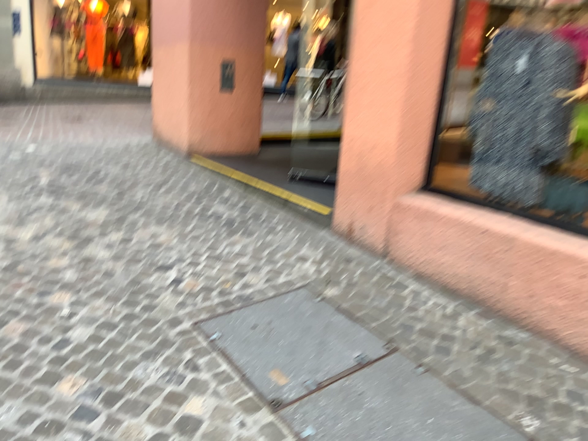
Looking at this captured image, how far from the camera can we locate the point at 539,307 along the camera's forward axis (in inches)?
94.3

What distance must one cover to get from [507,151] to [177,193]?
252cm

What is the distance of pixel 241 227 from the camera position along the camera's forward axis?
137 inches

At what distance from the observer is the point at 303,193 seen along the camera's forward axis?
13.2 feet

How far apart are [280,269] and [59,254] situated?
134 centimetres

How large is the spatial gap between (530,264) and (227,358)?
154 centimetres

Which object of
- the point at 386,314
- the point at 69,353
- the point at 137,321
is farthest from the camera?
the point at 386,314

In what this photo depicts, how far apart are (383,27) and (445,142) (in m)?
0.81

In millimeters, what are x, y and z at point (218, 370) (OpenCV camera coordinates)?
(-300, 629, 2055)

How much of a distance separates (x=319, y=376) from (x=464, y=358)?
26.9 inches

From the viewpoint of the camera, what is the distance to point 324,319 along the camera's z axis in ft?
8.02

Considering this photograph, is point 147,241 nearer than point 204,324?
No

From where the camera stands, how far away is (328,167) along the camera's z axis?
4461 mm

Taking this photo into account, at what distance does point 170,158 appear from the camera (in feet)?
16.4

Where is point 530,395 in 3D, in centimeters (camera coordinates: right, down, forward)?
(99, 72, 200)

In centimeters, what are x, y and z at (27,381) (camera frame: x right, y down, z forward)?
(-105, 64, 195)

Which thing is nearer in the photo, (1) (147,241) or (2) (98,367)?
(2) (98,367)

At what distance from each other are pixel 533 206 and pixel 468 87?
0.86 meters

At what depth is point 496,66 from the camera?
305 centimetres

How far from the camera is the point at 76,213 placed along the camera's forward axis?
356cm

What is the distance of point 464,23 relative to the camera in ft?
9.59

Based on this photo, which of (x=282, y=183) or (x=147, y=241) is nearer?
(x=147, y=241)

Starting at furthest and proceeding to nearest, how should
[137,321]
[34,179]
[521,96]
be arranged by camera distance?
1. [34,179]
2. [521,96]
3. [137,321]
